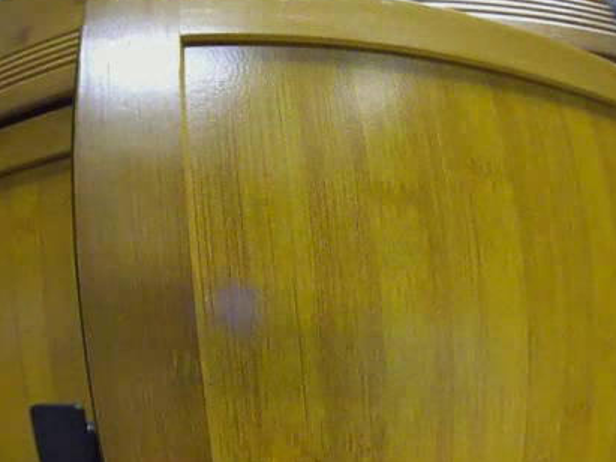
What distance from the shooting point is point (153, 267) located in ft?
0.46

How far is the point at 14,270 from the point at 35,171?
6.3 centimetres

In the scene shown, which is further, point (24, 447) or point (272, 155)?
point (24, 447)

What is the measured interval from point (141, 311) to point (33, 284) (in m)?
0.13

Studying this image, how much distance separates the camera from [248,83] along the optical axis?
0.17 metres

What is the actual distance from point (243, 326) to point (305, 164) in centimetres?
6.7

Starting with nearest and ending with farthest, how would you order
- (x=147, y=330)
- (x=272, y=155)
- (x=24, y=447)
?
(x=147, y=330) < (x=272, y=155) < (x=24, y=447)

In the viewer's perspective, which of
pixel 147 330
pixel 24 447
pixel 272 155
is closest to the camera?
pixel 147 330

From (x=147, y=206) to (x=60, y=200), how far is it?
117 millimetres

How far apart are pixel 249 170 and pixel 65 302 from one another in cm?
13.3

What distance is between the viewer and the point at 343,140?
0.17 m

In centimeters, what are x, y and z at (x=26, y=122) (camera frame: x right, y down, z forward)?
(-15.6, -8.3, 24.0)

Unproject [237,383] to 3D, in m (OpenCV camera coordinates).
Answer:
(-0.023, 0.055, 0.145)

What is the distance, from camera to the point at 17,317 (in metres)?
0.22

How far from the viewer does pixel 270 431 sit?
0.474 ft

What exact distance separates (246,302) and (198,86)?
8.9 centimetres

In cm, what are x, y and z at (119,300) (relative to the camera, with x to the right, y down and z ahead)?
(-5.7, 2.2, 13.6)

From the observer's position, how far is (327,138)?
0.17 meters

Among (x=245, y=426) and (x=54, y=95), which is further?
(x=54, y=95)

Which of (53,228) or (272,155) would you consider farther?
(53,228)

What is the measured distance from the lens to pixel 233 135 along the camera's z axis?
16.4 cm

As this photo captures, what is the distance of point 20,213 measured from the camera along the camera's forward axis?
23.1 centimetres

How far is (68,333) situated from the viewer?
218mm
